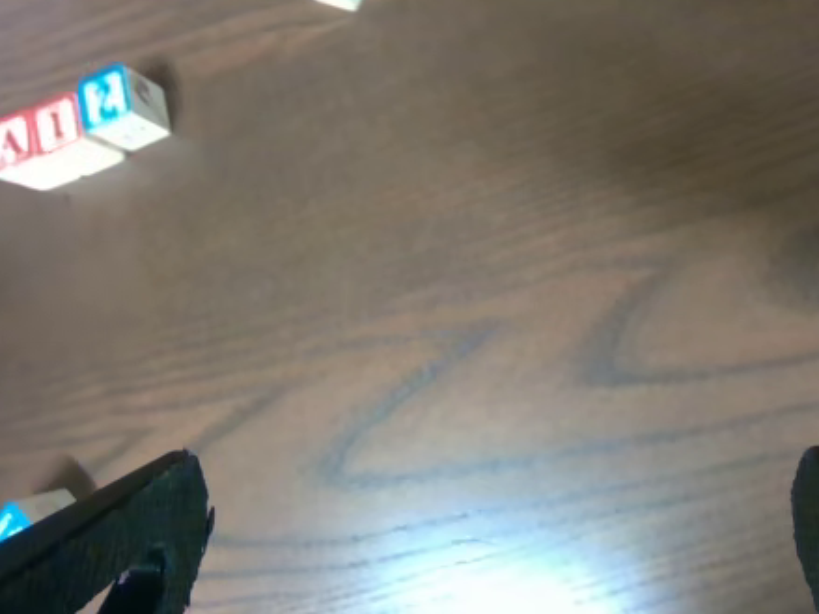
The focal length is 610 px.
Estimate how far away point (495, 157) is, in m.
0.296
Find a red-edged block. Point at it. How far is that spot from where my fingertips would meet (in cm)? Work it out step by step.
Where the fingertips would meet: pixel (489, 498), depth ≈ 9.5 cm
Red-edged block: pixel (41, 150), depth ≈ 31.5 cm
Ahead = object depth - fingertip depth = 31.5 - 9.5 = 22.0 cm
Right of the fingertips ≈ -23.6 cm
Down from the fingertips ≈ -10.1 cm
Straight-line distance = √(ahead² + right² + down²) = √(22.0² + (-23.6)² + (-10.1)²) = 33.8 cm
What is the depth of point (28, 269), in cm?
34.6
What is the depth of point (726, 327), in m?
0.262
